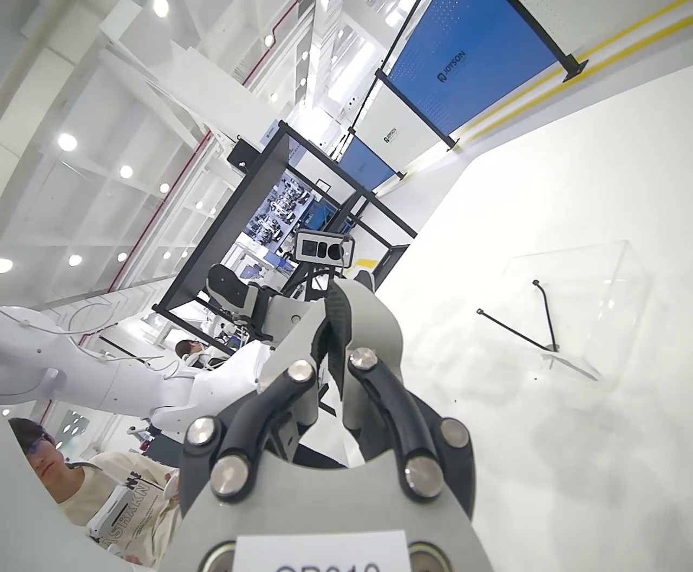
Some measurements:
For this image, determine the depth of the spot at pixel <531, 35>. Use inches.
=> 48
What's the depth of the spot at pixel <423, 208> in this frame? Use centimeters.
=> 209
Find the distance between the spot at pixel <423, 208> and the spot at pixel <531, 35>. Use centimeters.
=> 116
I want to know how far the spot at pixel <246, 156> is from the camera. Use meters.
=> 1.65
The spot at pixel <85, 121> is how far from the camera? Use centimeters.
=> 195
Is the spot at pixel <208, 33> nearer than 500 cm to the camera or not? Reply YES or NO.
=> YES
